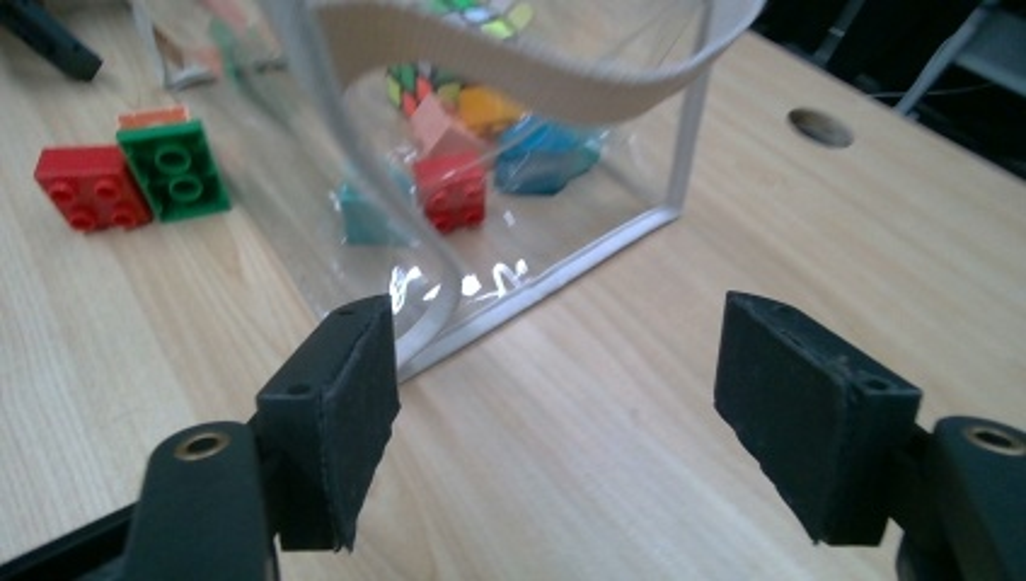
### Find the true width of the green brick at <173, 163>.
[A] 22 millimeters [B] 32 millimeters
[B] 32 millimeters

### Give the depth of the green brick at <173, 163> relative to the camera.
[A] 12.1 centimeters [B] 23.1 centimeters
[B] 23.1 centimeters

